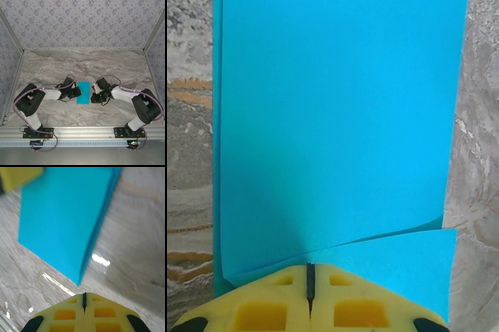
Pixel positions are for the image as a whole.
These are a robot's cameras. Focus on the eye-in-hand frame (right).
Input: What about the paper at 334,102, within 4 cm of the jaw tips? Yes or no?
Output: no
